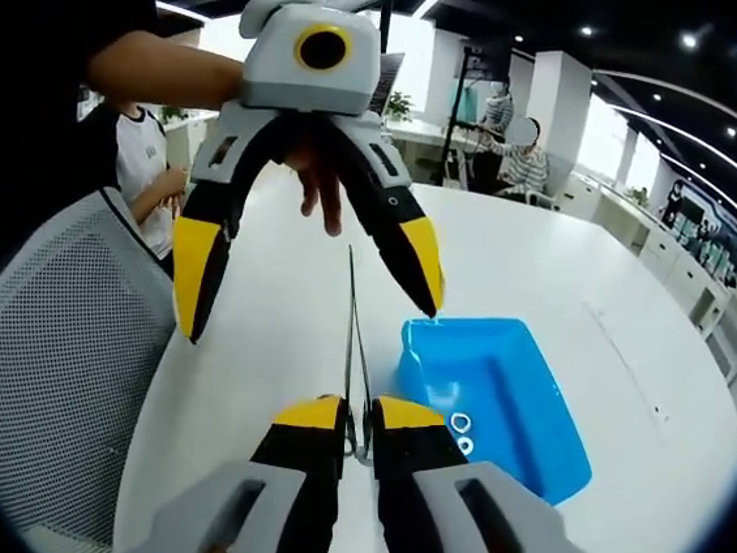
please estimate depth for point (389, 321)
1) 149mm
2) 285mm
2
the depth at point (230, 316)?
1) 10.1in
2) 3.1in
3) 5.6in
1
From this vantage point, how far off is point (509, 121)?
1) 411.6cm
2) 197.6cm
2
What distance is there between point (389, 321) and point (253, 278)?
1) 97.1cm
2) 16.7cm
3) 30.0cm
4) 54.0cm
2
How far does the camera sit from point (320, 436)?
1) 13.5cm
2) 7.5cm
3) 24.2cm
2
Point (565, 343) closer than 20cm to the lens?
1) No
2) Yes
1
